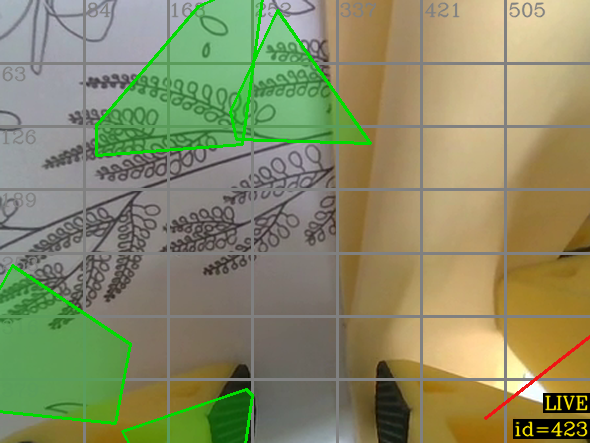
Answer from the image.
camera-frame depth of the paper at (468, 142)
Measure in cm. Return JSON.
{"estimate_cm": 8.7}

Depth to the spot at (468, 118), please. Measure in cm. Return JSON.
{"estimate_cm": 8.6}

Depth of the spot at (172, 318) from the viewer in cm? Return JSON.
{"estimate_cm": 8.8}

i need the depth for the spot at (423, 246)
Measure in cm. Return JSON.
{"estimate_cm": 9.1}

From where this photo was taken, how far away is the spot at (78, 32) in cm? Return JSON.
{"estimate_cm": 7.5}

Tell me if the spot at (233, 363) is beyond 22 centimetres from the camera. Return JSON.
{"estimate": false}

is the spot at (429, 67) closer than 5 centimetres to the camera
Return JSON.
{"estimate": false}

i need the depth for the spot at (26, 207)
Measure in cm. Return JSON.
{"estimate_cm": 7.8}

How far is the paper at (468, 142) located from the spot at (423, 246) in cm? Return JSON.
{"estimate_cm": 2.0}

